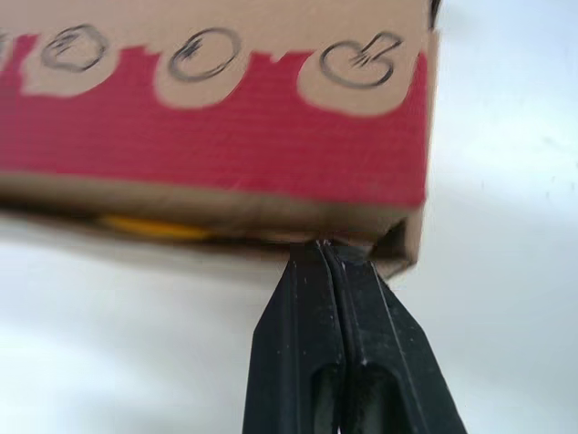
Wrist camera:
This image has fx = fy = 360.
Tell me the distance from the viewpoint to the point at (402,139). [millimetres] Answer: 87 mm
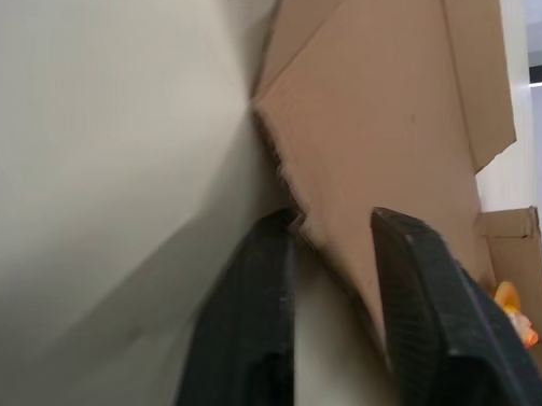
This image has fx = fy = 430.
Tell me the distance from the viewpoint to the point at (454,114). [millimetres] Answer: 254 mm
